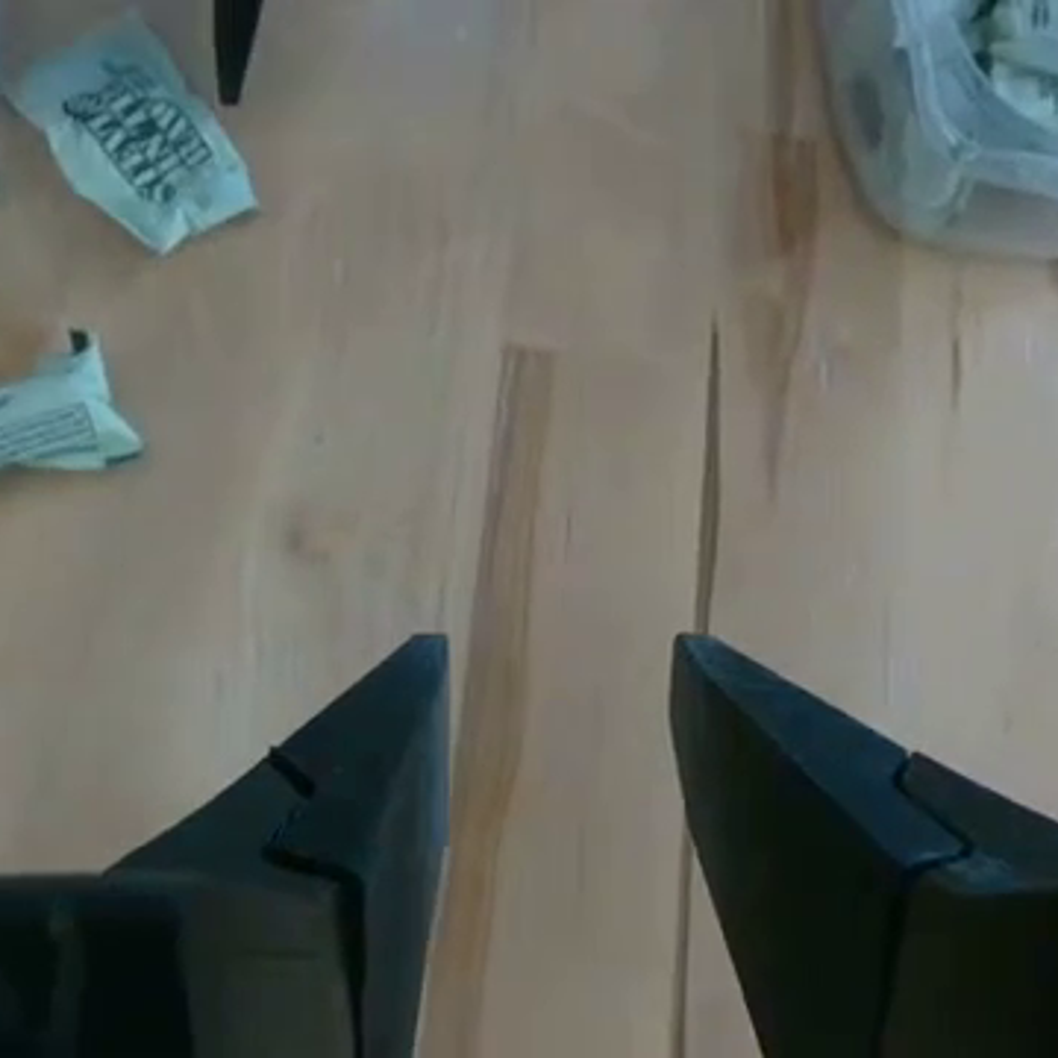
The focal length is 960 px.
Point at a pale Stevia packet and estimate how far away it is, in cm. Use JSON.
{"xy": [148, 157], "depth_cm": 19.0}
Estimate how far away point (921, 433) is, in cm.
20.2
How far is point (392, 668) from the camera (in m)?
0.097
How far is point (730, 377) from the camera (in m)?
0.200
